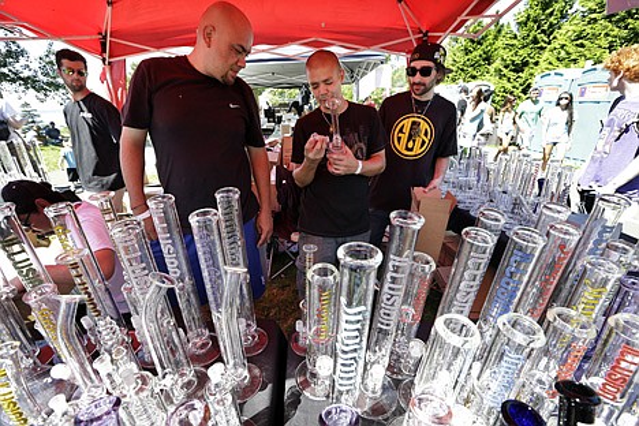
Of the baseball cap @ (430, 53) and the clear glass water pipe @ (388, 314), the camera is farther from the baseball cap.
The distance from the camera to the spot at pixel (167, 104) is 1.35 metres.
Depth-wise, of the spot at pixel (413, 179) and the cardboard box @ (432, 219), the nearer is the cardboard box @ (432, 219).
